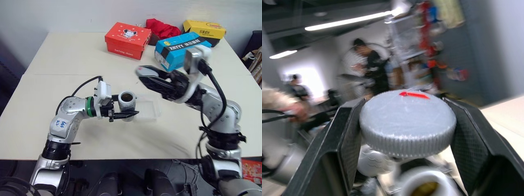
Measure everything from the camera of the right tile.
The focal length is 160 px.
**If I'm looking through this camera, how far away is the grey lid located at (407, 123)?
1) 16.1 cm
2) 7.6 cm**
2) 7.6 cm

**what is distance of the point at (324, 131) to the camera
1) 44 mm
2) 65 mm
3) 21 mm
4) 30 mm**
2) 65 mm

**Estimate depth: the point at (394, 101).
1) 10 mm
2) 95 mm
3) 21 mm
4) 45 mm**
2) 95 mm

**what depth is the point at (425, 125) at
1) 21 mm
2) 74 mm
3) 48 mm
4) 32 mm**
2) 74 mm

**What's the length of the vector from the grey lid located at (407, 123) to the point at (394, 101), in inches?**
0.9 in

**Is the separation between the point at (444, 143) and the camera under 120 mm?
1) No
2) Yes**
2) Yes

